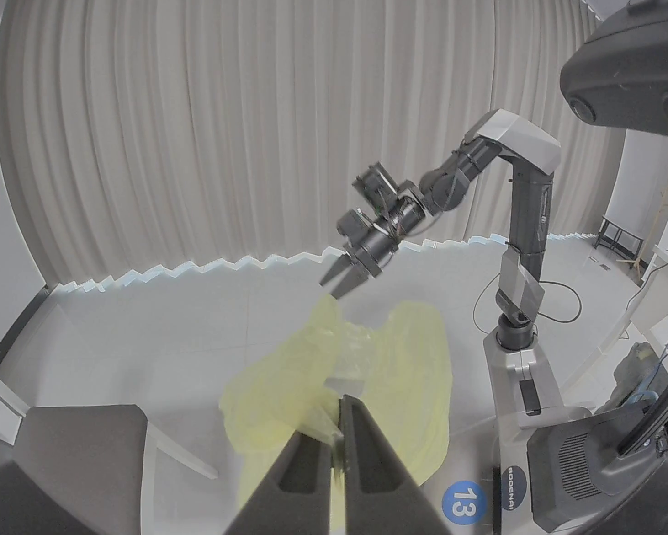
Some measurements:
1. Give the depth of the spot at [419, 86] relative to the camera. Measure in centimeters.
~114.6 cm.
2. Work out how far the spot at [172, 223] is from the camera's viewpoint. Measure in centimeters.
~129.3 cm.
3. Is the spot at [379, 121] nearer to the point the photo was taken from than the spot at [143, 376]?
Nope.
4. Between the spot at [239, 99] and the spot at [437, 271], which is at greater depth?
The spot at [437, 271].
